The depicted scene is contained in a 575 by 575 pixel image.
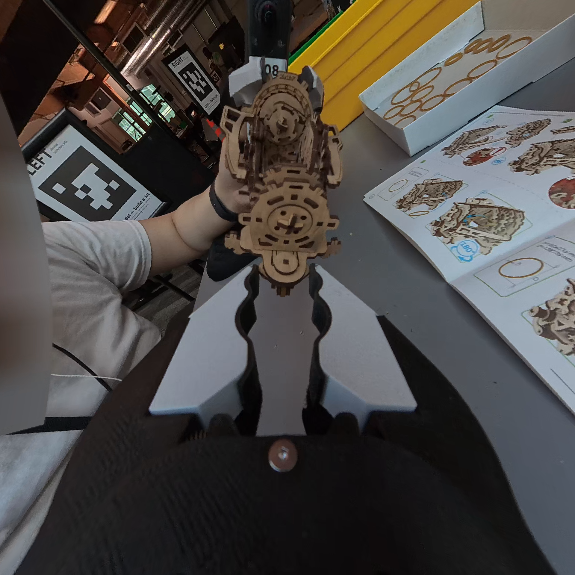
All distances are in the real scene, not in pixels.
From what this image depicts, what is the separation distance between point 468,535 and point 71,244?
504 mm

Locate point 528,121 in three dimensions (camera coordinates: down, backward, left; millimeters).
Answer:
(-134, -195, -194)

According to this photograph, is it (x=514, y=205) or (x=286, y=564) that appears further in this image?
(x=514, y=205)

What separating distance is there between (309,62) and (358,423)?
65.8cm

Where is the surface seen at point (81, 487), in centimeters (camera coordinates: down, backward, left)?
(4.1, -4.9, 4.2)

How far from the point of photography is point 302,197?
12.1 centimetres

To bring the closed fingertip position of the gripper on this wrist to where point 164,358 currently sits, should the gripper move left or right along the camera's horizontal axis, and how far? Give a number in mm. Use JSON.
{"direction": "left", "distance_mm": 38}

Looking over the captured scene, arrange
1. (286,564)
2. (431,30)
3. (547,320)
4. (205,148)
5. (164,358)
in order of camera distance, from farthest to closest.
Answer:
(205,148), (431,30), (547,320), (164,358), (286,564)

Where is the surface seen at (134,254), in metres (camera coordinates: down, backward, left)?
(-0.056, -0.415, 0.264)

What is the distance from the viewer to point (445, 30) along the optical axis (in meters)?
0.32

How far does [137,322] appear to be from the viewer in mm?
396

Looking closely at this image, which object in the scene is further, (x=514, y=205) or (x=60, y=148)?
(x=60, y=148)

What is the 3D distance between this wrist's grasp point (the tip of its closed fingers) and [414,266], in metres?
0.11

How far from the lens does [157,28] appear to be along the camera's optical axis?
4.94m

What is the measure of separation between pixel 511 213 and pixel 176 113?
20.013 feet

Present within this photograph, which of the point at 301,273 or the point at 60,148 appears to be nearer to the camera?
the point at 301,273

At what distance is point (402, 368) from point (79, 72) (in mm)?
7638

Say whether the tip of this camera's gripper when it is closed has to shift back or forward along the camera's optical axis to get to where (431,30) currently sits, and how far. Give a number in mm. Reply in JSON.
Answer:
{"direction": "forward", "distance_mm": 198}

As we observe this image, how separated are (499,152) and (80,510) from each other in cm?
29.3

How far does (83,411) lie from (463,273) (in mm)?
401

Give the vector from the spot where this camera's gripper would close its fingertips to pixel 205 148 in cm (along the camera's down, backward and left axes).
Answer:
(-256.4, -433.5, 151.7)

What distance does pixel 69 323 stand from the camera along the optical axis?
1.048 ft

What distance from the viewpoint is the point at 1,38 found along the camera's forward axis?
3260mm

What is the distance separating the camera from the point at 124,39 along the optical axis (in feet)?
16.11

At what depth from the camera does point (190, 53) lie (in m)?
1.29

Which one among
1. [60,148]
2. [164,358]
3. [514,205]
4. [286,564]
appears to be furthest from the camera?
[60,148]

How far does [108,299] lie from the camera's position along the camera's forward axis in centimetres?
38.0
